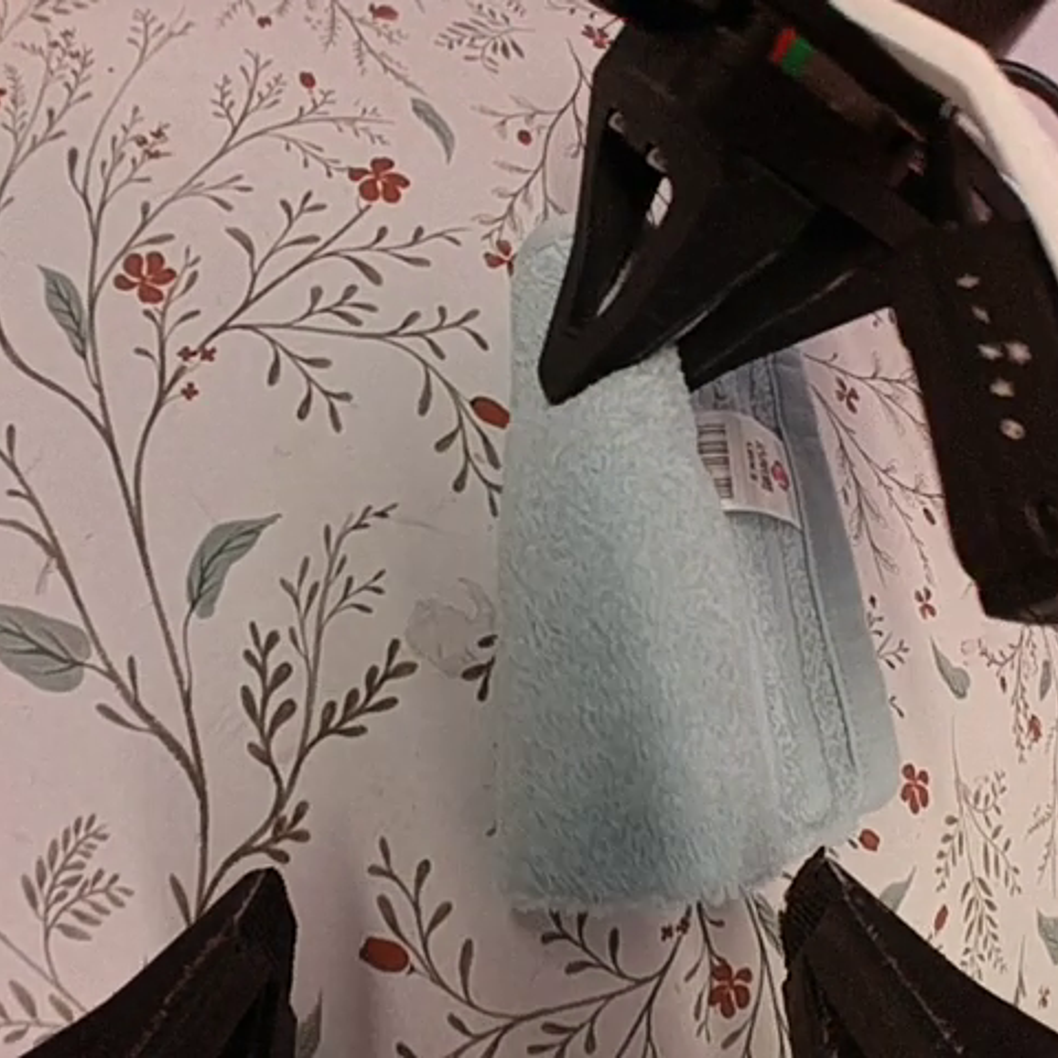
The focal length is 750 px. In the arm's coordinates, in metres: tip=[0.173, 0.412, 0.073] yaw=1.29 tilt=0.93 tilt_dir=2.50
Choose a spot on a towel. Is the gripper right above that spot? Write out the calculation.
Towel: at (695, 732)
Where the gripper would land: (418, 881)
Error right in the image ≈ 0.033 m
Error up in the image ≈ 0.026 m
Image right, in the arm's axes = (cos(yaw), sin(yaw)) = (cos(1.29), sin(1.29)) = (0.277, 0.961)
Image up, in the arm's axes = (-sin(yaw), cos(yaw)) = (-0.961, 0.277)
Move = error right * image right + error up * image up = 0.033 * (0.277, 0.961) + 0.026 * (-0.961, 0.277) = (-0.016, 0.039) m
Target = tip + move = (0.173, 0.412) + (-0.016, 0.039) = (0.157, 0.451) m
Length of the move = sqrt((-0.016)^2 + 0.039^2) = 0.042 m
Lined up (within 0.02 m)? 0.042 >= 0.02, so no
